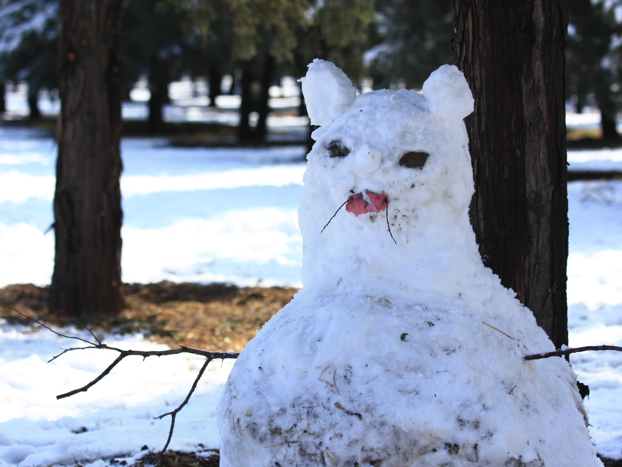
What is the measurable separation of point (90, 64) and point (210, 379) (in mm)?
2861

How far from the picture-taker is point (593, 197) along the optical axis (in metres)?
11.3

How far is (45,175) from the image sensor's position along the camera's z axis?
1249cm

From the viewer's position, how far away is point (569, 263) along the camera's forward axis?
25.0 feet

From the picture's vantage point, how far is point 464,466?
77.3 inches

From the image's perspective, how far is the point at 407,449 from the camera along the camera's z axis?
197cm

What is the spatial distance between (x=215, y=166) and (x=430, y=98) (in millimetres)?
13242

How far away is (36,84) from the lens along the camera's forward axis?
2094 cm

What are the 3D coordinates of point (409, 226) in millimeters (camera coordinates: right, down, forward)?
(344, -26, 2255)

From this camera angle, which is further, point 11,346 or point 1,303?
point 1,303

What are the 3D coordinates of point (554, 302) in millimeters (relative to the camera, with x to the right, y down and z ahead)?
(1203, 338, 3178)

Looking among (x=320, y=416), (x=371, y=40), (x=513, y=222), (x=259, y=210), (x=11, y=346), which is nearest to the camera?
(x=320, y=416)

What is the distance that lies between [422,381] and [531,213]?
135 centimetres

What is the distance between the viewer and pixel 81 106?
543 centimetres

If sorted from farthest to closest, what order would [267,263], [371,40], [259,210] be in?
[371,40]
[259,210]
[267,263]

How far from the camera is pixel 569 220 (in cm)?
959

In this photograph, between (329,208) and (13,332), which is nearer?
(329,208)

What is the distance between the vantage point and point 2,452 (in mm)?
3356

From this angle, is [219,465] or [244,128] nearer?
[219,465]

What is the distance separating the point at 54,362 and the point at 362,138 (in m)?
3.37

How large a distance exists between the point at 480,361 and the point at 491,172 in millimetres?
1248

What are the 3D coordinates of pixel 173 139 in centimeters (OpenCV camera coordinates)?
(-471, -321, 2204)

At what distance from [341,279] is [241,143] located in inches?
746
